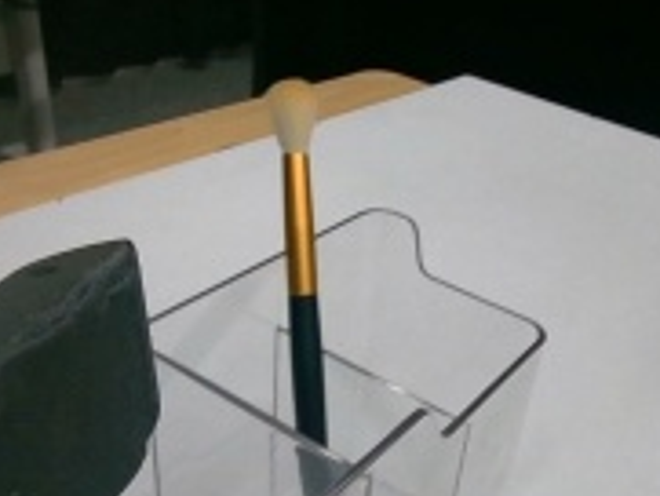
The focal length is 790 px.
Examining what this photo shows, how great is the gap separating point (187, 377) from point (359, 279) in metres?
0.07

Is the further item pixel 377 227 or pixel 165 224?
pixel 165 224

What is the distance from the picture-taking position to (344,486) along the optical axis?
135 millimetres

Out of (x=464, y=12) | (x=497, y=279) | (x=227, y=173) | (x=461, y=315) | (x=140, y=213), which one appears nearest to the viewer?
(x=461, y=315)

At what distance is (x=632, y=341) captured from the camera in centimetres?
36.1

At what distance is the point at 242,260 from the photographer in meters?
0.41

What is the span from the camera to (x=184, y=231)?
429mm

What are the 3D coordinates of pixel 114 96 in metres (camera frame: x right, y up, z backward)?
(-0.650, 0.465, -2.645)

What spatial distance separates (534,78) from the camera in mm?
1171

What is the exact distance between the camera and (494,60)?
4.041 feet

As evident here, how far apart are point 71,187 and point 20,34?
4.994 ft

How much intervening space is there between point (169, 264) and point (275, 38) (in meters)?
1.35

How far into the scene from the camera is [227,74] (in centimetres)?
295.8

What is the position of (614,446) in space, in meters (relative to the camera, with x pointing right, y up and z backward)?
(0.111, -0.078, -0.292)

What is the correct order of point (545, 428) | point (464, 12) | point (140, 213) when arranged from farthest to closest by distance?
point (464, 12)
point (140, 213)
point (545, 428)

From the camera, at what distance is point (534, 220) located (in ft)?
1.54

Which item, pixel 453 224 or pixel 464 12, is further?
pixel 464 12

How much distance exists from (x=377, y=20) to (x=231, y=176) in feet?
3.37

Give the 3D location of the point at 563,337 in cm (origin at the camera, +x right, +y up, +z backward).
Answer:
(11.0, -4.2, -36.0)

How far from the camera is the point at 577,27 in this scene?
109.2 centimetres

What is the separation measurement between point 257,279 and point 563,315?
22.5cm

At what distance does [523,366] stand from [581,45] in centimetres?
100.0
